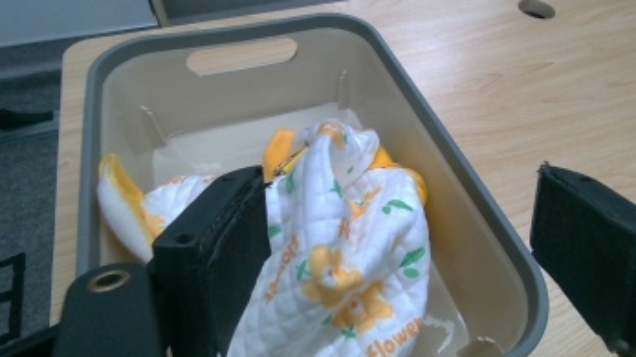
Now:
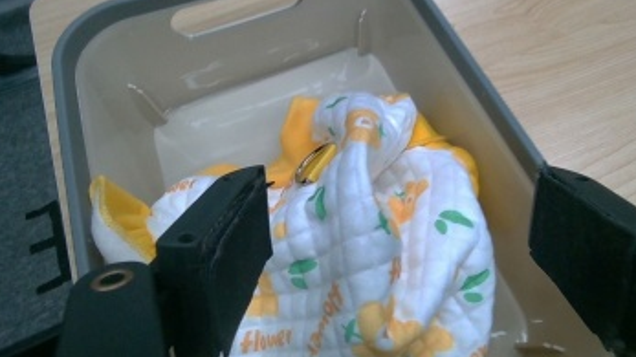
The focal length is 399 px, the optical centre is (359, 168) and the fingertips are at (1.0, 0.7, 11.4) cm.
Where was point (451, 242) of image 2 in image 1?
[393, 219]
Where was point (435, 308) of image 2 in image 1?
[374, 266]
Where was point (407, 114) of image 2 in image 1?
[370, 139]
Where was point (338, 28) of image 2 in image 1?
[322, 84]
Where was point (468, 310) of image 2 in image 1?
[406, 285]
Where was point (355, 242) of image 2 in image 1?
[313, 199]
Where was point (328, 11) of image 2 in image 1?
[316, 69]
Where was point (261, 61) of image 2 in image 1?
[255, 104]
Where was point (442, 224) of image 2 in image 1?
[387, 208]
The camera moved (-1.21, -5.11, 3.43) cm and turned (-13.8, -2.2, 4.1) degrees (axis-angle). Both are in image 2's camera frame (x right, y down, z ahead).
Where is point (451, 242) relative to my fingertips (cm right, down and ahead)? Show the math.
In image 1: (393, 219)
Lens distortion: small
Without the rotation = (393, 219) rotated by (13.8, 2.2, -4.1) degrees = (409, 119)
Disparity in y = 119 − 242 = -123 px
Pixels from centre = 119 − 168 = -49 px
Depth = (focal length × move down − pixels from centre × move ahead) / disparity = (399 × (-5.11) − (-49) × 3.43) / (-123) = (-2038.89 − (-168.07)) / (-123) = -1870.82 / (-123) = 15.2 cm
Right of the camera = (x − centre x) × depth / focal length = (451 − 359) × 15.2 / 399 = 3.5 cm
Down from the camera = (y − centre y) × depth / focal length = (242 − 168) × 15.2 / 399 = 2.8 cm
From the fingertips = (right, down, depth) − fingertips = (3.5, 2.8, 15.2) − (1.0, 0.7, 11.4) = (2.5, 2.1, 3.8) cm
If I closed now, would that point be between the fingertips? no
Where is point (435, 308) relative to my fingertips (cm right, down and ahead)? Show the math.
In image 1: (374, 266)
Lens distortion: small
Without the rotation = (374, 266) rotated by (13.8, 2.2, -4.1) degrees = (392, 166)
Disparity in y = 166 − 308 = -142 px
Pixels from centre = 166 − 168 = -2 px
Depth = (focal length × move down − pixels from centre × move ahead) / disparity = (399 × (-5.11) − (-2) × 3.43) / (-142) = (-2038.89 − (-6.86)) / (-142) = -2032.03 / (-142) = 14.3 cm
Right of the camera = (x − centre x) × depth / focal length = (435 − 359) × 14.3 / 399 = 2.7 cm
Down from the camera = (y − centre y) × depth / focal length = (308 − 168) × 14.3 / 399 = 5.0 cm
From the fingertips = (right, down, depth) − fingertips = (2.7, 5.0, 14.3) − (1.0, 0.7, 11.4) = (1.7, 4.3, 2.9) cm
If I closed now, would that point be between the fingertips? no
